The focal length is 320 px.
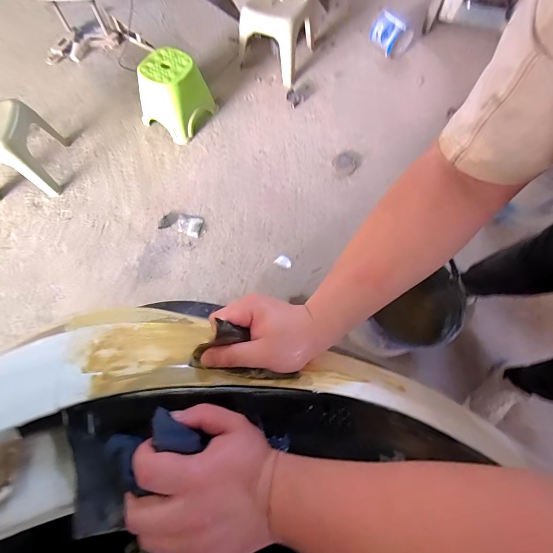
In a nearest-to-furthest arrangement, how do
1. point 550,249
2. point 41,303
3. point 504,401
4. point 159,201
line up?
point 550,249 < point 504,401 < point 41,303 < point 159,201

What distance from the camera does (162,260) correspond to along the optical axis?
131.4 centimetres

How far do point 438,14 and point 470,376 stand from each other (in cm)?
186.1

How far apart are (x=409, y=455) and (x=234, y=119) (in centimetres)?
160.1

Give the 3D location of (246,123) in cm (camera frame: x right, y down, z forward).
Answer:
(-15.8, -78.7, 156.4)

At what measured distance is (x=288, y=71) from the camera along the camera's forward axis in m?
1.560

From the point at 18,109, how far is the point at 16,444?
4.738 ft

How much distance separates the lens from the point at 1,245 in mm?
1293

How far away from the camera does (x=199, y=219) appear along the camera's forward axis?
136.7 cm

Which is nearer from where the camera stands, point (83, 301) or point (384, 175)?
point (83, 301)

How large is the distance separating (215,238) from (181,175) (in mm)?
377

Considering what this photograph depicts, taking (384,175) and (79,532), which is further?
(384,175)

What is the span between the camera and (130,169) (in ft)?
4.728

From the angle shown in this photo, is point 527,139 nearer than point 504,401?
Yes

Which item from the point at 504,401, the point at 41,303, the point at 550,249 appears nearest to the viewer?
the point at 550,249

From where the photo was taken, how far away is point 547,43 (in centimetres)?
24.5

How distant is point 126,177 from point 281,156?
2.437ft

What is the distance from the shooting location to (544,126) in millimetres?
267

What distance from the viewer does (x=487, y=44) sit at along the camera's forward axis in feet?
5.252

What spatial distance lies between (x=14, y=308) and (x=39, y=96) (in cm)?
117.3

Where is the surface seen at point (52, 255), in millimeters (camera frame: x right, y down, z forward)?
(-955, -95, 1292)

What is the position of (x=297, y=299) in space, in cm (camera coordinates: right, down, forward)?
(7.4, 8.3, 127.3)

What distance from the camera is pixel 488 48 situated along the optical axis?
62.50 inches
